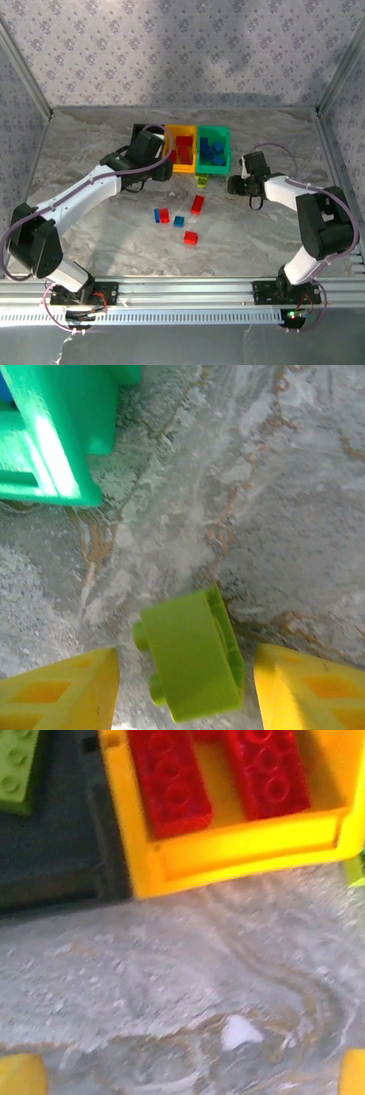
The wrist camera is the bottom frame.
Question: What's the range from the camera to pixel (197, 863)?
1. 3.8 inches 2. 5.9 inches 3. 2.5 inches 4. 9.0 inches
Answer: 4

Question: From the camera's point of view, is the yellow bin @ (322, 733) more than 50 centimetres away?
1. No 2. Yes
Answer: 1

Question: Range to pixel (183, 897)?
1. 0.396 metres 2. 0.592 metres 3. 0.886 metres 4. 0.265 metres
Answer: 4

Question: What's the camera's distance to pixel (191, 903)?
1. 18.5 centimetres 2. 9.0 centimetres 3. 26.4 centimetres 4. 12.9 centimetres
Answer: 3

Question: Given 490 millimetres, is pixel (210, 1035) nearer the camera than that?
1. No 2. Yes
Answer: 2

